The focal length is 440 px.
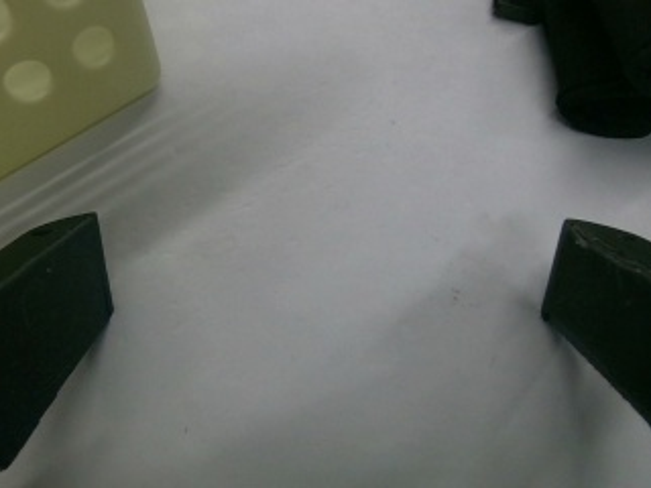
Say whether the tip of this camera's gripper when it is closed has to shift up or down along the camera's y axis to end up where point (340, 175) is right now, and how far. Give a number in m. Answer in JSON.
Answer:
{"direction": "up", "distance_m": 0.019}

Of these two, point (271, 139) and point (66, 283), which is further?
point (271, 139)

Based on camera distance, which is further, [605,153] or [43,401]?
[605,153]

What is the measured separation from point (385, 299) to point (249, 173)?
4.5 cm

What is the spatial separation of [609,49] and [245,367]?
0.117 metres

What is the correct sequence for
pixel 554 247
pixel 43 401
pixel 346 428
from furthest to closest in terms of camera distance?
1. pixel 554 247
2. pixel 346 428
3. pixel 43 401

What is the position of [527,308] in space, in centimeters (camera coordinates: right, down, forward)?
(4.5, 1.4, 10.1)

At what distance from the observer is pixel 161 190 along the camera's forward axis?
0.345 feet

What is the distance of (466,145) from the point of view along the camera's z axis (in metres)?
0.118

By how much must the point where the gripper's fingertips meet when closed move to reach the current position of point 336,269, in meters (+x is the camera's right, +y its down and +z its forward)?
(-0.001, 0.004, -0.011)

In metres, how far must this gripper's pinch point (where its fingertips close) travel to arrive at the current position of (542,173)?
0.056

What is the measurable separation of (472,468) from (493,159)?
7.4 cm

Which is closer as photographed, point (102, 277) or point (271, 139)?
point (102, 277)

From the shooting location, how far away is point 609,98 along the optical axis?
0.384ft

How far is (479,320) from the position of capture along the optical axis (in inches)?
3.90

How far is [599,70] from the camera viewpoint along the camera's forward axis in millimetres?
114

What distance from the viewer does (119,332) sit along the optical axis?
0.091 metres

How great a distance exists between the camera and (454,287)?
0.334 feet

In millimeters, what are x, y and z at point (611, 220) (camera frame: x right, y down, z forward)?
(70, -6, 113)

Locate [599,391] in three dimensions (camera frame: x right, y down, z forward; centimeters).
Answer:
(5.7, 3.1, 9.6)

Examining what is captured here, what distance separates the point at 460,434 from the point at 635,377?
3.4cm

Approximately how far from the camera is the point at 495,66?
0.131 m

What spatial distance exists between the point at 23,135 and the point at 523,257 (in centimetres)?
11.9

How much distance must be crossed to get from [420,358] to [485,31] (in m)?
0.102

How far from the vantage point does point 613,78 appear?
0.368 ft

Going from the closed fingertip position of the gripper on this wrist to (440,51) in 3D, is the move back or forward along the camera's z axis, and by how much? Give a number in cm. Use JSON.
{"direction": "forward", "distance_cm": 1.9}

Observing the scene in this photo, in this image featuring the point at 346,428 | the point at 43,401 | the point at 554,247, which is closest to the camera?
the point at 43,401
